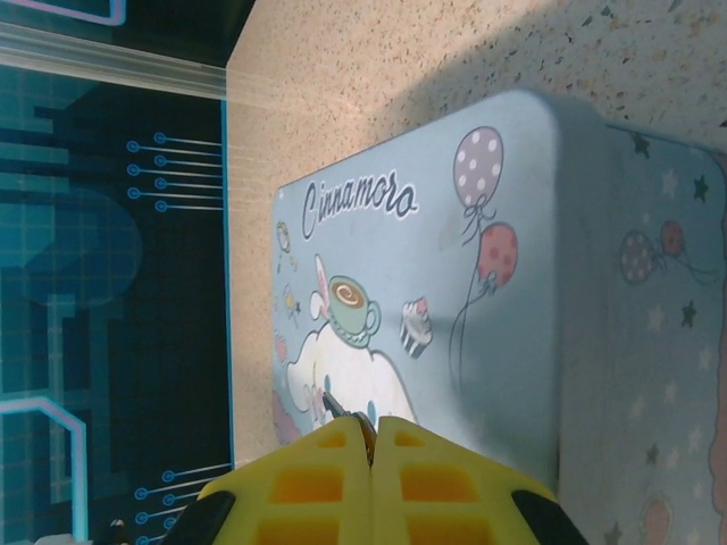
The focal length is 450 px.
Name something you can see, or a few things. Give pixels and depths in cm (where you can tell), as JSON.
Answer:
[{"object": "key", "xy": [337, 407]}, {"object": "box lid", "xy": [432, 261], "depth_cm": 9.7}]

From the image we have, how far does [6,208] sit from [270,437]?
0.49m

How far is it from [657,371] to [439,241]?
0.161ft

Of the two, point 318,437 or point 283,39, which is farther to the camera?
point 283,39

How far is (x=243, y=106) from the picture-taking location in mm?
587

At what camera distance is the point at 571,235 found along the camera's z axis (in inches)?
2.75

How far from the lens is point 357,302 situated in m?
0.14

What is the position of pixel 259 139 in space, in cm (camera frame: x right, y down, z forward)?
(-12.4, -16.2, 52.2)

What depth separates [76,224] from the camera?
65.1 cm

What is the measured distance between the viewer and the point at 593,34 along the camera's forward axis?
15.2 centimetres

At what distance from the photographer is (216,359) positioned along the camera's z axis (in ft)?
2.42

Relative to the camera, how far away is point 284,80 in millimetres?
440

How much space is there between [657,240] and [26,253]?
758 mm

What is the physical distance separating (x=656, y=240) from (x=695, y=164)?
2.5cm

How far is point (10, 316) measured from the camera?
0.61 meters

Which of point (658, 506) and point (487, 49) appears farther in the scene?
point (487, 49)

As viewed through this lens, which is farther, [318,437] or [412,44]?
[412,44]

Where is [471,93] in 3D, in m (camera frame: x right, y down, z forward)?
(0.049, -0.085, 0.205)
